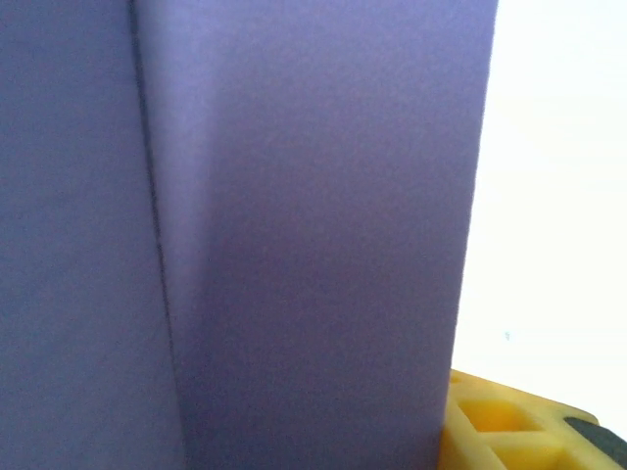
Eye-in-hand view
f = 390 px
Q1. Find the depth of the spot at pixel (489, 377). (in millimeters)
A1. 209

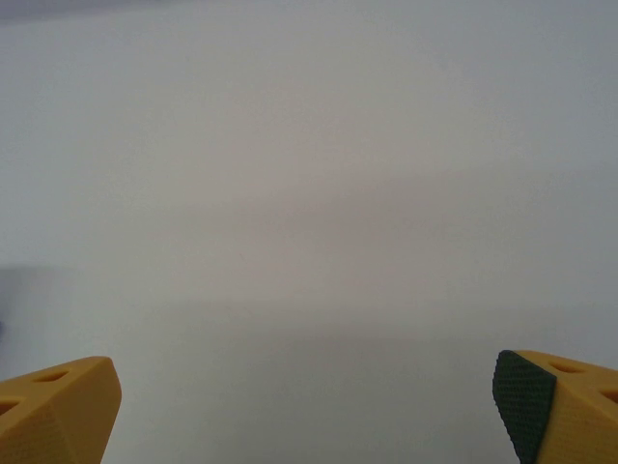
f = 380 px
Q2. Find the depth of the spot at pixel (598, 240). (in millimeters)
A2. 154

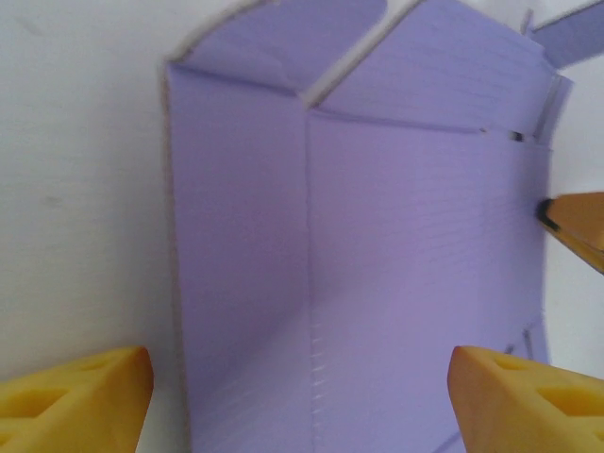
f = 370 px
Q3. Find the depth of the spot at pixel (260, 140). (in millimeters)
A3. 108

